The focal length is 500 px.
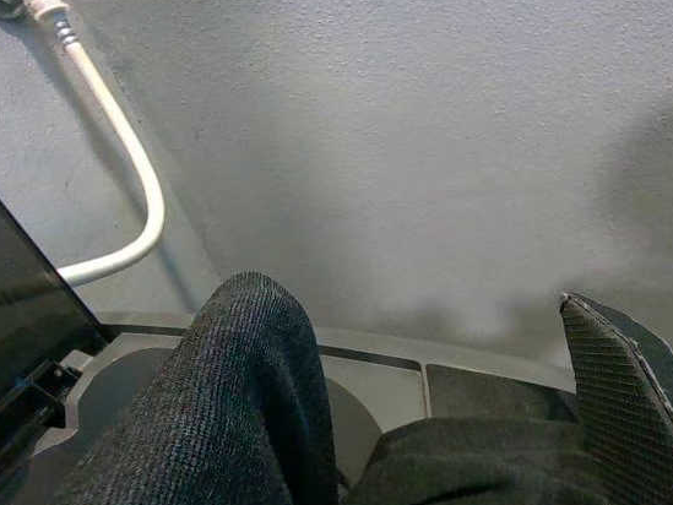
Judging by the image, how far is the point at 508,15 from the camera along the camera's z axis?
481 millimetres

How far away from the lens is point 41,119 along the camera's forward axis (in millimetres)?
571

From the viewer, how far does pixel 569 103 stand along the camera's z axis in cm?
50.3

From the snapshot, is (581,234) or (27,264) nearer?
(27,264)

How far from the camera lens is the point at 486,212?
1.944ft

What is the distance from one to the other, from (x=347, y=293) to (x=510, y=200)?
0.265 m

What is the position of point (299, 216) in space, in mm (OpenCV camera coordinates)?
(-49, -49, 678)

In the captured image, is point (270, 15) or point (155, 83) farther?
point (155, 83)

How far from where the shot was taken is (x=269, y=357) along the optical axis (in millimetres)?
86

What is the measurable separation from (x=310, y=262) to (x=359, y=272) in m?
0.072

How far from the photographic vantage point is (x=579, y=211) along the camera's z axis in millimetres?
557

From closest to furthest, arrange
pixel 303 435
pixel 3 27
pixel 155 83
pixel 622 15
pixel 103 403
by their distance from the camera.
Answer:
pixel 303 435 < pixel 103 403 < pixel 622 15 < pixel 3 27 < pixel 155 83

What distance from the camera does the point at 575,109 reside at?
1.655ft

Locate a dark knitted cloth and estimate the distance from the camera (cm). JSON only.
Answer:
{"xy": [232, 434], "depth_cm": 7.0}

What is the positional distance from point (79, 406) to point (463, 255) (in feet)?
1.490

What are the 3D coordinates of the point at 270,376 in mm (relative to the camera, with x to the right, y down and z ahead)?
(-11, 21, 86)

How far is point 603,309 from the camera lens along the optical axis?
9.4 cm

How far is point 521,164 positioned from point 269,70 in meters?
0.311
